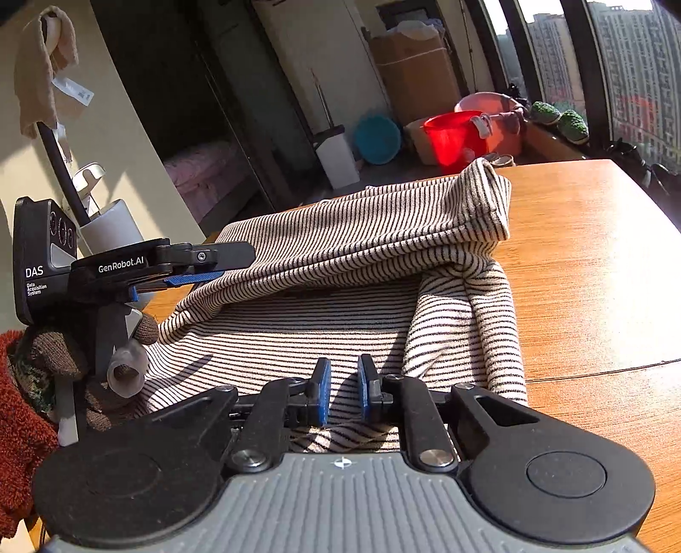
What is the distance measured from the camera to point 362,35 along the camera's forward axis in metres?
1.737

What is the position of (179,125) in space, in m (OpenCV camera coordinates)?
(-1.017, -1.037, 1.600)

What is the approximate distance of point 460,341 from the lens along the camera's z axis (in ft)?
0.501

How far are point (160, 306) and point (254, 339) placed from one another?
238mm

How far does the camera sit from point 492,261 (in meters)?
0.175

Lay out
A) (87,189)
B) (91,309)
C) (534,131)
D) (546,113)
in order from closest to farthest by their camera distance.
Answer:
(91,309) → (87,189) → (546,113) → (534,131)

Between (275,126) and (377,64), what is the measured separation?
3.044 feet

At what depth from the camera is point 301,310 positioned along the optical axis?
224 mm

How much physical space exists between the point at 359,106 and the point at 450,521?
2.487 metres

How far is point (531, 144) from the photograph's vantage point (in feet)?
4.560

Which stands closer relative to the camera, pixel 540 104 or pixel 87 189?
pixel 87 189

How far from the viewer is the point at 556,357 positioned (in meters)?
0.132

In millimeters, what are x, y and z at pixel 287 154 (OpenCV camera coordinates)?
(-435, -1086, 2341)

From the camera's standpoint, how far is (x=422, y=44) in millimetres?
1509

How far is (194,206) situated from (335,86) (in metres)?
1.346

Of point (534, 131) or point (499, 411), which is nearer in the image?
point (499, 411)

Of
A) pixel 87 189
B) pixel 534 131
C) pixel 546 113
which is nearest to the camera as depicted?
pixel 87 189

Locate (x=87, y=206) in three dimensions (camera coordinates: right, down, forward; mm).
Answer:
(-652, -216, 595)

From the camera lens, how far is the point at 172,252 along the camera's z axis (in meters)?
0.154

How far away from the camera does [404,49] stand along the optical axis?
155.1 centimetres

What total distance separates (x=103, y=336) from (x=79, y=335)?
0.74 inches

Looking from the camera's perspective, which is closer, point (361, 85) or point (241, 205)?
point (361, 85)

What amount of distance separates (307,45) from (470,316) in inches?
98.69
